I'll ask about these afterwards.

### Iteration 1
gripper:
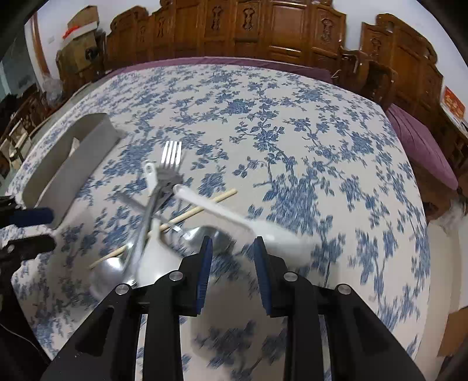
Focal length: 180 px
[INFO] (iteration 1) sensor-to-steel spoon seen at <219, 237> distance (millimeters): 163

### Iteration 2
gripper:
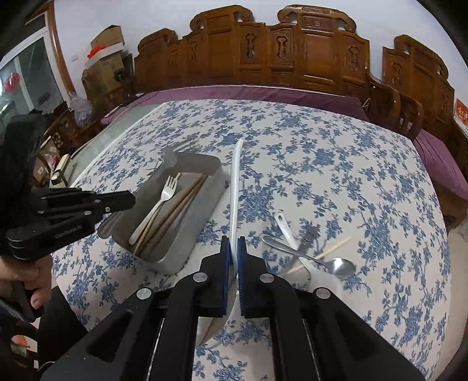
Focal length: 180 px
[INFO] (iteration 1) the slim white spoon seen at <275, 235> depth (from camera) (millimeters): 162
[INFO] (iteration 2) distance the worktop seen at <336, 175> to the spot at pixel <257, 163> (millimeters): 167
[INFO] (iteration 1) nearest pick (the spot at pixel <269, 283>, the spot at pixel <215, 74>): spot at pixel <269, 283>
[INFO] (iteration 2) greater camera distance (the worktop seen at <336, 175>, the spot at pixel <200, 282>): worktop seen at <336, 175>
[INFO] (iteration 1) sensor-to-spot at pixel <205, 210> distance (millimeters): 185
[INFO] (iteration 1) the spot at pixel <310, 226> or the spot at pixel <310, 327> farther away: spot at pixel <310, 226>
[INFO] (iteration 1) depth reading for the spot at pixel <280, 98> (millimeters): 319
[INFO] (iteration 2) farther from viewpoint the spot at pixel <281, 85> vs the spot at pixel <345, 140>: spot at pixel <281, 85>
